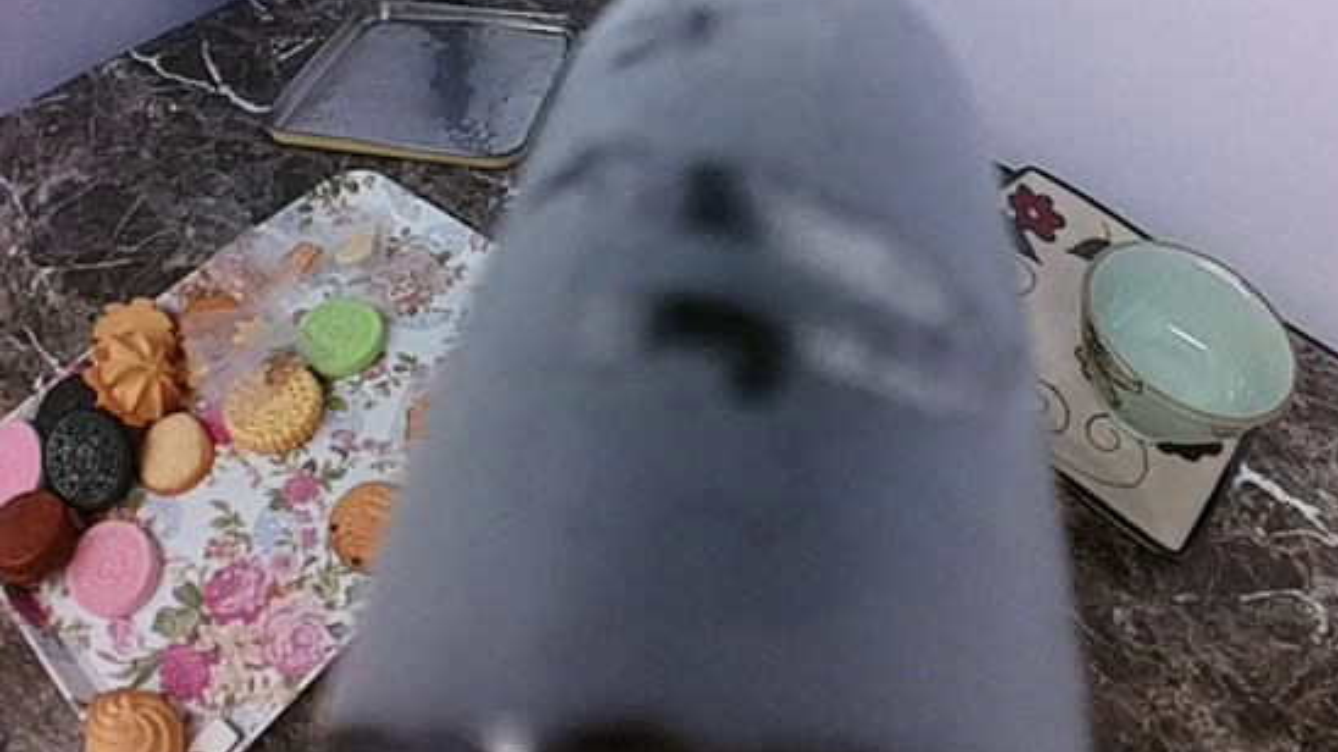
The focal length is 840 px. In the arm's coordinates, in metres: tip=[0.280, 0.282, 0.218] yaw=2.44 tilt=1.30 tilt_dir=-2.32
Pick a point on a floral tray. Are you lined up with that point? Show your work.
Floral tray: at (252, 614)
Where the gripper would land if it went straight down: below the picture
Gap right in the picture ~ -0.169 m
Gap up in the picture ~ 0.070 m
Picture right, in the arm's axes = (cos(yaw), sin(yaw)) = (cos(2.44), sin(2.44)) = (-0.764, 0.645)
Picture up, in the arm's axes = (-sin(yaw), cos(yaw)) = (-0.645, -0.764)
Move = gap right * picture right + gap up * picture up = -0.169 * (-0.764, 0.645) + 0.070 * (-0.645, -0.764) = (0.084, -0.162) m
Target = tip + move = (0.280, 0.282) + (0.084, -0.162) = (0.364, 0.120) m
Distance to move = sqrt(0.084**2 + (-0.162)**2) = 0.182 m
Lined up (within 0.02 m)? 0.182 >= 0.02, so no
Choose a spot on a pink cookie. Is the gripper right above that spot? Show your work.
Pink cookie: at (115, 565)
Where the gripper would land if it went straight down: below the picture
Gap right in the picture ~ -0.235 m
Gap up in the picture ~ 0.071 m
Picture right, in the arm's axes = (cos(yaw), sin(yaw)) = (cos(2.44), sin(2.44)) = (-0.764, 0.645)
Picture up, in the arm's axes = (-sin(yaw), cos(yaw)) = (-0.645, -0.764)
Move = gap right * picture right + gap up * picture up = -0.235 * (-0.764, 0.645) + 0.071 * (-0.645, -0.764) = (0.134, -0.206) m
Target = tip + move = (0.280, 0.282) + (0.134, -0.206) = (0.414, 0.076) m
Distance to move = sqrt(0.134**2 + (-0.206)**2) = 0.246 m
Lined up (within 0.02 m)? 0.246 >= 0.02, so no
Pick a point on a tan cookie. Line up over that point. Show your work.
Tan cookie: at (367, 509)
Where the gripper would land if it went straight down: below the picture
Gap right in the picture ~ -0.131 m
Gap up in the picture ~ 0.125 m
Picture right, in the arm's axes = (cos(yaw), sin(yaw)) = (cos(2.44), sin(2.44)) = (-0.764, 0.645)
Picture up, in the arm's axes = (-sin(yaw), cos(yaw)) = (-0.645, -0.764)
Move = gap right * picture right + gap up * picture up = -0.131 * (-0.764, 0.645) + 0.125 * (-0.645, -0.764) = (0.019, -0.180) m
Target = tip + move = (0.280, 0.282) + (0.019, -0.180) = (0.299, 0.102) m
Distance to move = sqrt(0.019**2 + (-0.180)**2) = 0.181 m
Already lined up (within 0.02 m)? 0.181 >= 0.02, so no
